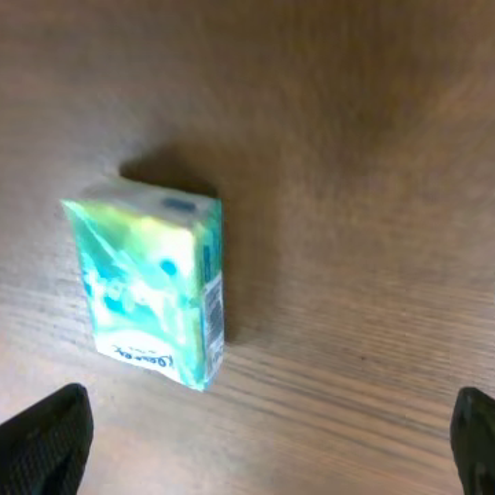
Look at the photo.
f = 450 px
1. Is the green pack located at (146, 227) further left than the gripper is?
yes
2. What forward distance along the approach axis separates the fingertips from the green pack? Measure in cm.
approximately 6.0 cm
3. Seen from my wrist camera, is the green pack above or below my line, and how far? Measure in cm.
up 1.7 cm
